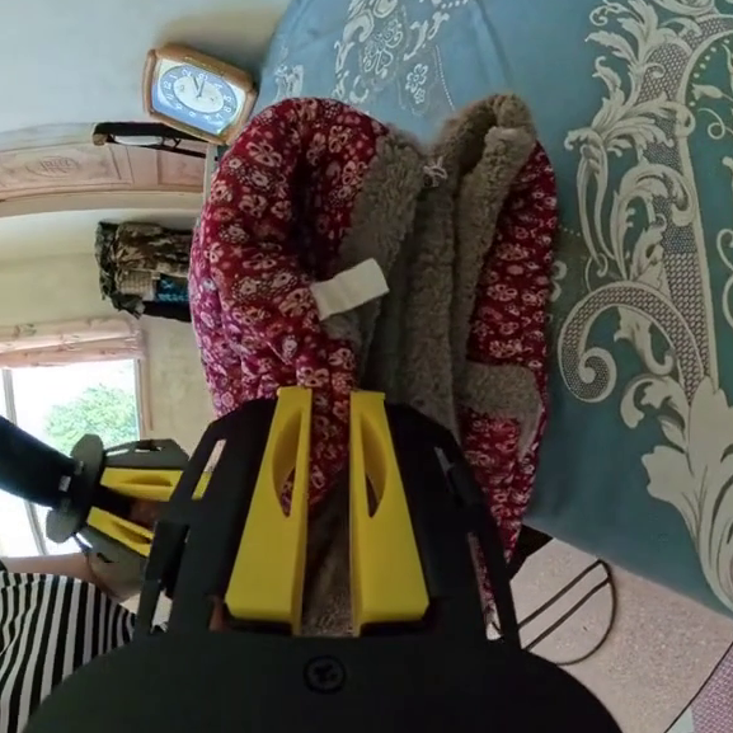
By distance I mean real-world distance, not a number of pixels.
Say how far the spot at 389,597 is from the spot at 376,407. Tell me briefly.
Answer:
approx 5.7 cm
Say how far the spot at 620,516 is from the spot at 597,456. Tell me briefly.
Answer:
approx 3.3 cm
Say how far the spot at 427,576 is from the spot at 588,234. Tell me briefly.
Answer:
approx 18.4 cm
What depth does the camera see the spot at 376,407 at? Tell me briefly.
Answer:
Somewhere near 10.6 cm.
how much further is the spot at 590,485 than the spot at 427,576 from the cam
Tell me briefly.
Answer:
Around 9.8 cm, I think.
